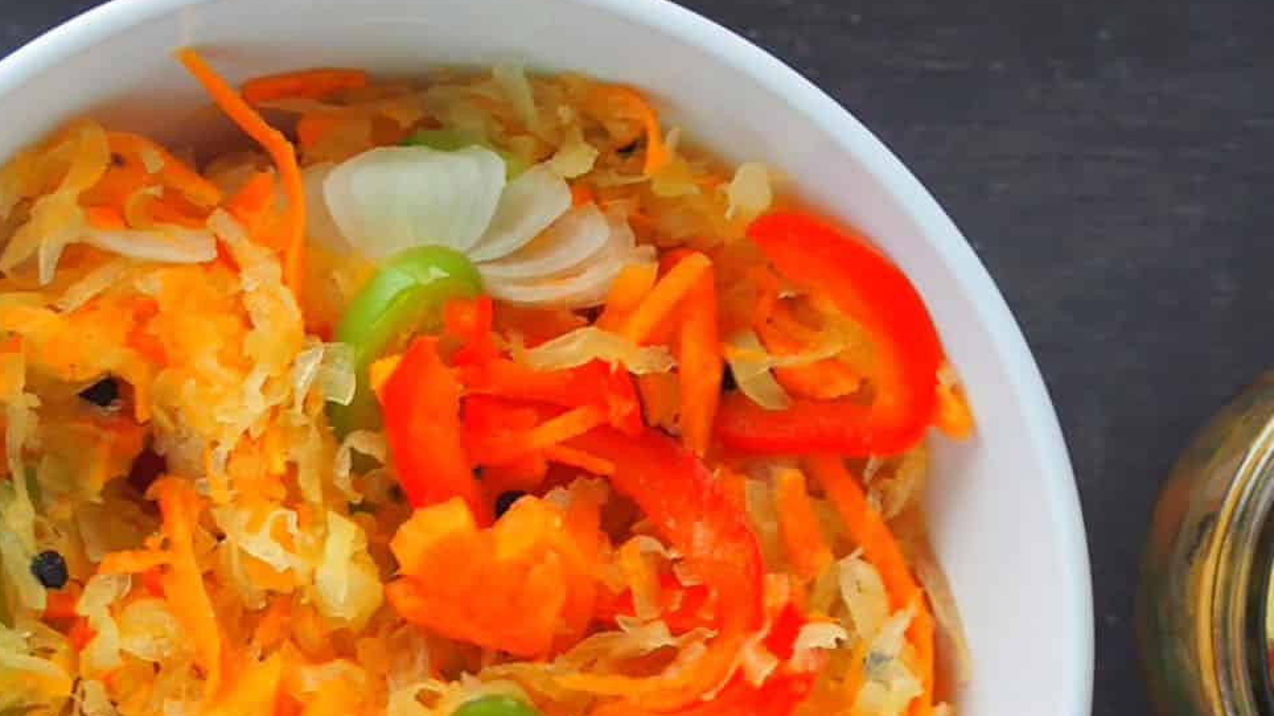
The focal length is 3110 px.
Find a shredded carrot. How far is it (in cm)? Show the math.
Pixel: (270, 148)
Edge pixels: (190, 46), (298, 296)
Apparent size = √((298 - 190)² + (296 - 46)²) = 272 px
Physical size ≈ 3.4 cm
Distance from the camera = focal length · physical size / apparent size = 3110 · 3.4 / 272 = 38.9 cm
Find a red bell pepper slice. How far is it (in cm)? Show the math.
Pixel: (886, 337)
Edge pixels: (837, 225), (847, 455)
Apparent size = √((847 - 837)² + (455 - 225)²) = 230 px
Physical size ≈ 2.9 cm
Distance from the camera = focal length · physical size / apparent size = 3110 · 2.9 / 230 = 39.2 cm
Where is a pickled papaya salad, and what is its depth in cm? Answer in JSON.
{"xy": [399, 645], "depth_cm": 39.7}
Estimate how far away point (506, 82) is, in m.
0.39
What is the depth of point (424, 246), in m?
0.39
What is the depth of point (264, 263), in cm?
38.8
